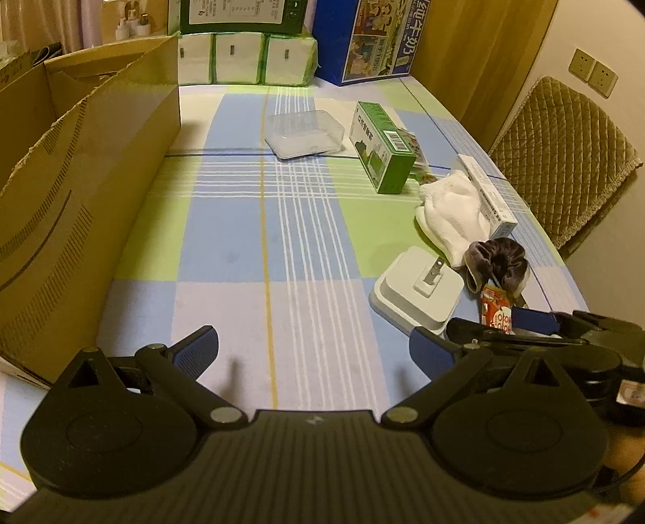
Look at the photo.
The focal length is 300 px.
farther from viewpoint the spot at pixel (x=410, y=230) vs the spot at pixel (x=530, y=216) - the spot at pixel (x=530, y=216)
depth order the spot at pixel (x=318, y=305) vs the spot at pixel (x=558, y=300) - farther - the spot at pixel (x=558, y=300)
camera range to the spot at pixel (x=400, y=18) - 18 inches
distance from the spot at pixel (x=320, y=18) to the spot at pixel (x=410, y=230) - 18 inches
sensor-to-spot at pixel (x=320, y=18) distance - 17 inches
